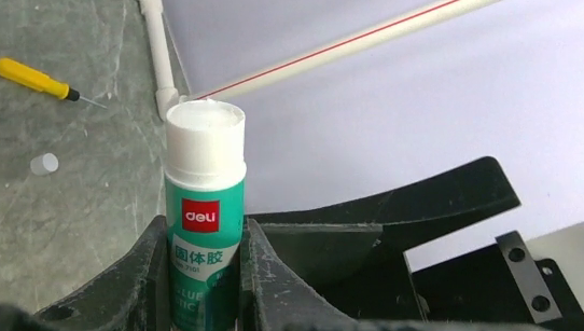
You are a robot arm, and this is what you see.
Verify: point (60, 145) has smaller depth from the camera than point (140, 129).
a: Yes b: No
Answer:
a: Yes
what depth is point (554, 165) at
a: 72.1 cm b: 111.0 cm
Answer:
a: 72.1 cm
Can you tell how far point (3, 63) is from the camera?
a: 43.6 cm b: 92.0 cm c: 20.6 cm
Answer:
a: 43.6 cm
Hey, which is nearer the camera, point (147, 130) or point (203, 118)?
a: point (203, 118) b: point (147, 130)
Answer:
a: point (203, 118)
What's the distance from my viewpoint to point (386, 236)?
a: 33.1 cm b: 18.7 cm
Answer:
b: 18.7 cm
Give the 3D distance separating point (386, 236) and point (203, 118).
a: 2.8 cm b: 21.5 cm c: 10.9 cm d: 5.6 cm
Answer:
c: 10.9 cm
